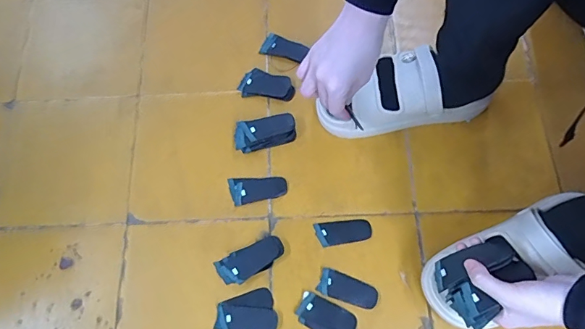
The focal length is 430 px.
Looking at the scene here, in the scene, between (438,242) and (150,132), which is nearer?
(438,242)

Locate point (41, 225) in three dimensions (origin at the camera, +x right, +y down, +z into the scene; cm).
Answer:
(-34.8, 8.5, 59.2)

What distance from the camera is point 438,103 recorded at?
558 millimetres

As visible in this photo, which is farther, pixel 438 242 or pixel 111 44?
pixel 111 44

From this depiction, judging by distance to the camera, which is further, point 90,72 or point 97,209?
point 90,72

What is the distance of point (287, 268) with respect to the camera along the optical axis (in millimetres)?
561

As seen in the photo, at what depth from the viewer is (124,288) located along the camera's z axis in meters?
0.562

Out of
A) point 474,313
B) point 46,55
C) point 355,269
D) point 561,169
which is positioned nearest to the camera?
point 474,313

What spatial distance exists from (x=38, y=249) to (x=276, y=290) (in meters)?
0.331

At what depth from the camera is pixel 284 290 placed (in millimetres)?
552

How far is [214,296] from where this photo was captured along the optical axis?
55.5cm

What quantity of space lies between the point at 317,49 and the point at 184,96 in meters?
0.256

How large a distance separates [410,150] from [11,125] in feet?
1.958

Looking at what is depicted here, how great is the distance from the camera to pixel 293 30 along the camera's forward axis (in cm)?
70.3

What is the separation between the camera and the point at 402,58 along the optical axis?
565 millimetres

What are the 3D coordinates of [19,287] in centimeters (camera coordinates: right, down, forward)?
(-36.3, 16.3, 56.6)

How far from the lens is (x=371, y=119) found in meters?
0.587

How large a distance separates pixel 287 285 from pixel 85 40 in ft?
1.667

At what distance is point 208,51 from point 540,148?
51.6 cm

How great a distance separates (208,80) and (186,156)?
129 millimetres

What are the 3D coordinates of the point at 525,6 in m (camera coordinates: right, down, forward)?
(0.195, -0.133, 0.357)

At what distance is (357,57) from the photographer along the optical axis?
46.8 centimetres

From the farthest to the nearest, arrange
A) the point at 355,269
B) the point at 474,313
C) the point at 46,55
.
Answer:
the point at 46,55
the point at 355,269
the point at 474,313
